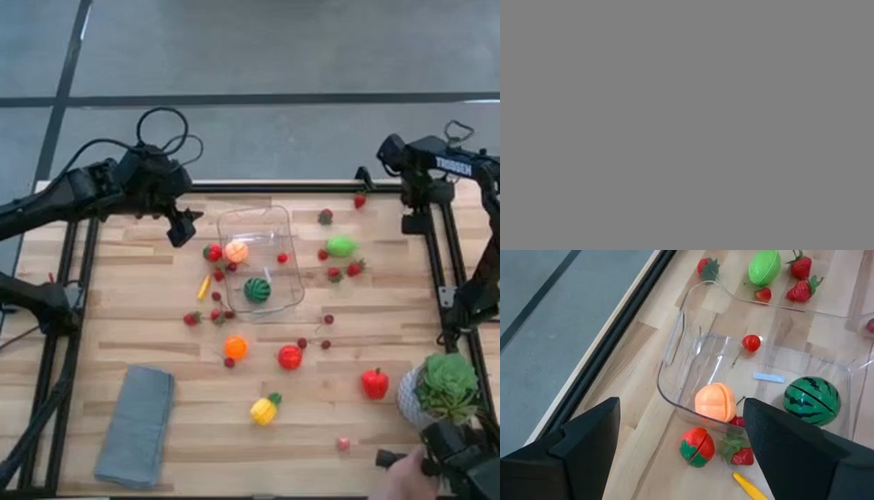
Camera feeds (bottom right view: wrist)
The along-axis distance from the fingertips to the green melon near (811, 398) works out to sixteen centimetres.
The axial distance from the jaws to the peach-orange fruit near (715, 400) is eighteen centimetres.
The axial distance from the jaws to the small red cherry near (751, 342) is twenty-six centimetres.
